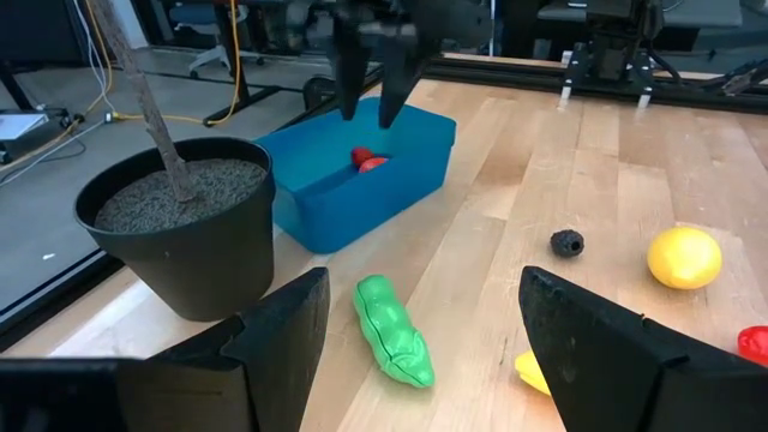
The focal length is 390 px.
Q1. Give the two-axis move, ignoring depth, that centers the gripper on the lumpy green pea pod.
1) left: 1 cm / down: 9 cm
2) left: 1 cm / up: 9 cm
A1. 1) left: 1 cm / down: 9 cm

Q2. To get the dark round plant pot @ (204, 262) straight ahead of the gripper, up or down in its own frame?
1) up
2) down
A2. 2) down

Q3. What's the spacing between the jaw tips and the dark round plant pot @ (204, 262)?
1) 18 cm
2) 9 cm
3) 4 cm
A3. 1) 18 cm

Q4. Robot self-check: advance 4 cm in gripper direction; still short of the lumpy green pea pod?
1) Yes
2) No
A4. 1) Yes

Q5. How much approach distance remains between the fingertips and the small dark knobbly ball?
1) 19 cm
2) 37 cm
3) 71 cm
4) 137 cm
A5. 1) 19 cm

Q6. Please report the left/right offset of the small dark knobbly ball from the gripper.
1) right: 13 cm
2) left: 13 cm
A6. 1) right: 13 cm

